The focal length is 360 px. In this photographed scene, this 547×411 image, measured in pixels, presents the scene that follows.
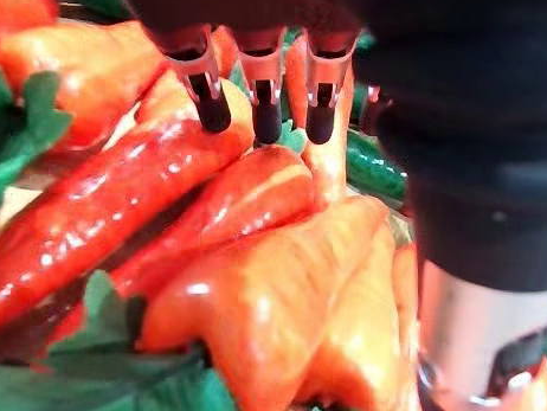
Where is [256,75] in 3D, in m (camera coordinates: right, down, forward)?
(-0.007, -0.053, 0.149)

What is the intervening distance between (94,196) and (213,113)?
5.6 cm

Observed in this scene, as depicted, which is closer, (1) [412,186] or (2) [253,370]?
(1) [412,186]

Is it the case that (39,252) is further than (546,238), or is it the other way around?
(39,252)

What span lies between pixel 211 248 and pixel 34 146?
73 mm

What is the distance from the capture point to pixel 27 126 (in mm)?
141

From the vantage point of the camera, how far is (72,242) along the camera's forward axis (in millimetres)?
132

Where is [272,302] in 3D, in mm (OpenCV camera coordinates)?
(0, 28, 102)

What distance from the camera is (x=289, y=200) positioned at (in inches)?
6.80

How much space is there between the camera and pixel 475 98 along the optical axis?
0.160ft

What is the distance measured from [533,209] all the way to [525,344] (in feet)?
0.112

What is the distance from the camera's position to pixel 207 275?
0.356 feet

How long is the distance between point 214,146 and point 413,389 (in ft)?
0.438

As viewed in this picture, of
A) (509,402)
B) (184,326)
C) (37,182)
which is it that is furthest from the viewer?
(37,182)

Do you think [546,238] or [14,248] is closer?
[546,238]

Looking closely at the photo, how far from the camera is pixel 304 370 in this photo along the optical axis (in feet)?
0.330

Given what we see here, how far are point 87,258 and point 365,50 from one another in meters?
0.118

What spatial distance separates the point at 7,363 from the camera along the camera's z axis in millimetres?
121

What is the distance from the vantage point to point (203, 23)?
0.305 ft

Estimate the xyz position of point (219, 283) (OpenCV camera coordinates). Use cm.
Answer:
(-1.5, 2.3, 10.4)

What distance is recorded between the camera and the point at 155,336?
0.344 feet

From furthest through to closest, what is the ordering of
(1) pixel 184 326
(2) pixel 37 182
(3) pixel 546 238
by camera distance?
(2) pixel 37 182 → (1) pixel 184 326 → (3) pixel 546 238

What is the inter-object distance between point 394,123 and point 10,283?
0.404ft
